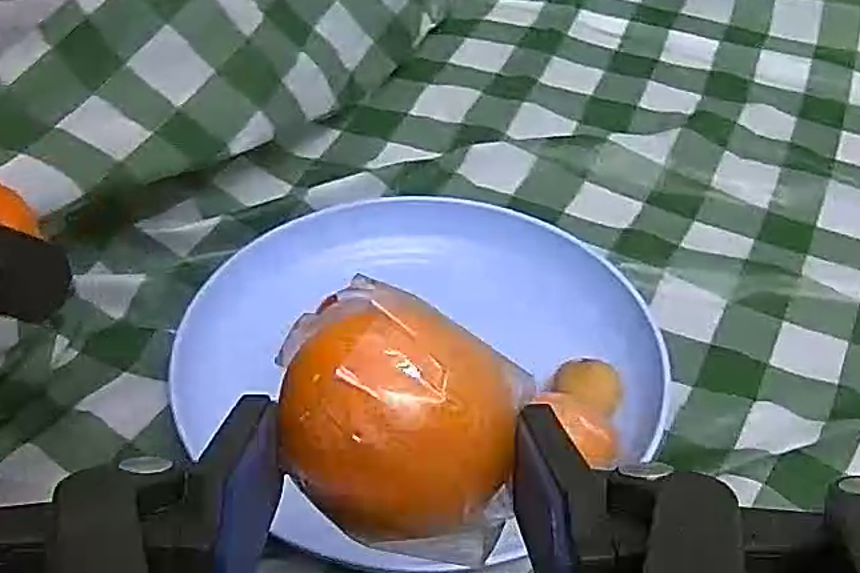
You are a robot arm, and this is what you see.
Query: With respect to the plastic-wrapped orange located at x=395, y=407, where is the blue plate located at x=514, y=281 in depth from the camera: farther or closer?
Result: farther
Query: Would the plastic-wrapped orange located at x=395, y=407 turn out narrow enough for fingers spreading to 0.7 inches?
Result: nope
